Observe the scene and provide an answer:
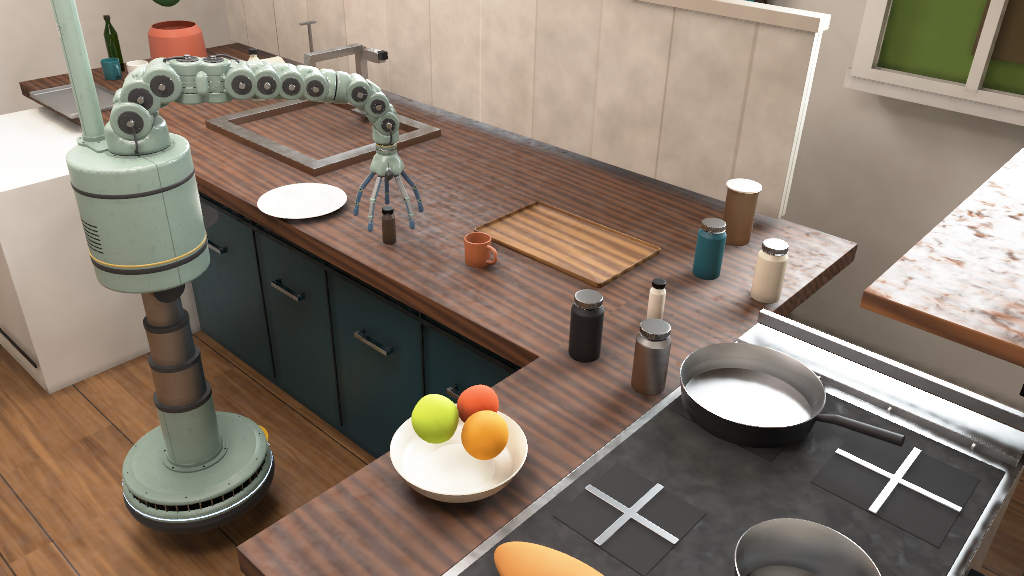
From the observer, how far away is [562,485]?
1.557m

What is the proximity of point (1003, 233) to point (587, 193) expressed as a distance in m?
1.445

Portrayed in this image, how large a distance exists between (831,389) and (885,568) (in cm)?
51.5

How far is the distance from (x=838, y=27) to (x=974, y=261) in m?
2.079

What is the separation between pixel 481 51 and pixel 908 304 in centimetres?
223.0

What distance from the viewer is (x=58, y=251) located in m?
3.067

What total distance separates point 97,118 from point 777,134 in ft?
6.171

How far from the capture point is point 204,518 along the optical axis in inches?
95.77

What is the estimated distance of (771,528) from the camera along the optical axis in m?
1.350

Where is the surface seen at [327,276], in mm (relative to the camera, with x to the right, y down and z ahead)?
(-613, -38, 2726)

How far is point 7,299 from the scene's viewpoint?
3.142 metres

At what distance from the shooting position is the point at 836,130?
3.324 meters

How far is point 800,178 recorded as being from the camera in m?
3.503

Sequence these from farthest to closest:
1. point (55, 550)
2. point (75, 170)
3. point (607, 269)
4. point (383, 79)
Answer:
point (383, 79) → point (55, 550) → point (607, 269) → point (75, 170)

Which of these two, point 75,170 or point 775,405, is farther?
point 75,170

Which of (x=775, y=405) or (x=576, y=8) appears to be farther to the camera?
(x=576, y=8)

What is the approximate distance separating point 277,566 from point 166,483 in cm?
125.4

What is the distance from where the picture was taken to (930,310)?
1.250m

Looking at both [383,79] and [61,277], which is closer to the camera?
[61,277]

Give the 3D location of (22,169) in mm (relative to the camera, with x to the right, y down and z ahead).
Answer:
(-1804, -437, 3024)

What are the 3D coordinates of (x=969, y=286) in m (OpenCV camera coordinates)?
(0.735, -0.002, 1.318)

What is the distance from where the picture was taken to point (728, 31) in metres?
2.440

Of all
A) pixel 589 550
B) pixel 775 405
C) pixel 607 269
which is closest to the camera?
pixel 589 550
